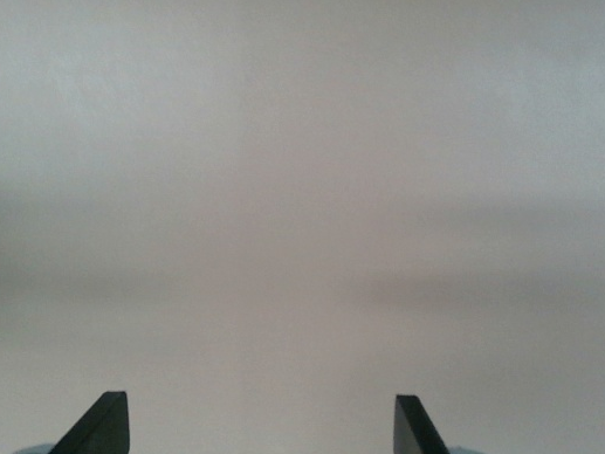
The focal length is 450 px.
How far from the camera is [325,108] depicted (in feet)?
1.632

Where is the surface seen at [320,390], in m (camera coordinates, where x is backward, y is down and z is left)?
(-0.568, 0.207, -0.022)

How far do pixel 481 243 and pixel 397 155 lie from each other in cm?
14.4

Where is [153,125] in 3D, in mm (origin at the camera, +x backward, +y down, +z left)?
(-505, -113, 166)

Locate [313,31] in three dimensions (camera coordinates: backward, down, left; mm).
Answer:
(-482, -206, -11)

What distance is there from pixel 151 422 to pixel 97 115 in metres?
0.392

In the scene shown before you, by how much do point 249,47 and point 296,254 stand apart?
234mm

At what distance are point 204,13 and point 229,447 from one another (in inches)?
20.83

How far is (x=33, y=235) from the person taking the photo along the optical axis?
0.534 meters

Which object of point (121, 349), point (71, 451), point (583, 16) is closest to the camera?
point (71, 451)

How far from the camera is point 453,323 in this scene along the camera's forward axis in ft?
1.791

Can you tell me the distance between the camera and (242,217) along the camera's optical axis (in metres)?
0.524

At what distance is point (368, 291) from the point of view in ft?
1.770

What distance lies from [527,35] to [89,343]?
617 millimetres

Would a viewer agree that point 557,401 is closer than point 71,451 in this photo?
No

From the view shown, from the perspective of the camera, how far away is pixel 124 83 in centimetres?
49.7

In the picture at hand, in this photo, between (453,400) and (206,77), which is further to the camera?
(453,400)

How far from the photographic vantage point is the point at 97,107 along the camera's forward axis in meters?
0.502

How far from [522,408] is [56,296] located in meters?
0.601

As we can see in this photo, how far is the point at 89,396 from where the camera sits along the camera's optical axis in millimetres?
577

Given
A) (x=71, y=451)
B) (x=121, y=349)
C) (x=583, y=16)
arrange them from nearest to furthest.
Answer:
(x=71, y=451) → (x=583, y=16) → (x=121, y=349)

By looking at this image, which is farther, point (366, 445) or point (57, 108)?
point (366, 445)

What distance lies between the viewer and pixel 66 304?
0.551m
